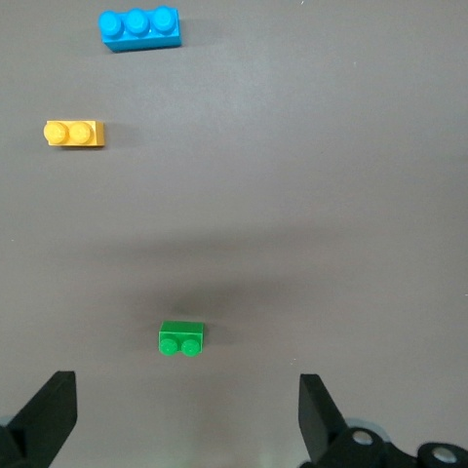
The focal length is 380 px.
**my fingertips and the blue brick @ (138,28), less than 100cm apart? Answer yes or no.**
yes

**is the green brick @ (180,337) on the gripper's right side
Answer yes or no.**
no

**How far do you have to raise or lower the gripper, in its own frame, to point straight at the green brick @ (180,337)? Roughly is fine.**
4in down

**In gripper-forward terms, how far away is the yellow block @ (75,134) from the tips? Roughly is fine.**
around 13in

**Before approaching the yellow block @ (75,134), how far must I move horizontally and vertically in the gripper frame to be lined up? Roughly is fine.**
6in to the left; 6in up

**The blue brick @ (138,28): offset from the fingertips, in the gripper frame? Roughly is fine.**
3in to the left; 11in up; 12in forward

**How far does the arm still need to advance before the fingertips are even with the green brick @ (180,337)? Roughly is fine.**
around 14in

